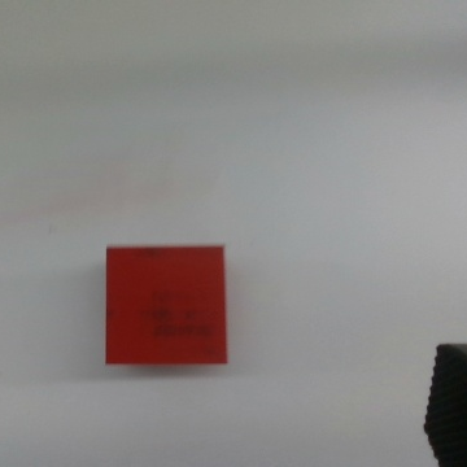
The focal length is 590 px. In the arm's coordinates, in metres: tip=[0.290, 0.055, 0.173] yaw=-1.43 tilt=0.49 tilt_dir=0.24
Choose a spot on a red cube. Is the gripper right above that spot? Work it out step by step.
Red cube: pixel (166, 305)
Where the gripper would land: (206, 345)
Offset right in the picture ≈ -0.018 m
Offset up in the picture ≈ 0.018 m
Picture right, in the arm's axes = (cos(yaw), sin(yaw)) = (cos(-1.43), sin(-1.43)) = (0.140, -0.990)
Picture up, in the arm's axes = (-sin(yaw), cos(yaw)) = (0.990, 0.140)
Move = offset right × picture right + offset up × picture up = -0.018 × (0.140, -0.990) + 0.018 × (0.990, 0.140) = (0.015, 0.020) m
New position = tip + move = (0.290, 0.055) + (0.015, 0.020) = (0.305, 0.075) m
Length of the move = √(0.015² + 0.020²) = 0.025 m
Lined up (within 0.02 m)? 0.025 ≥ 0.02, so no
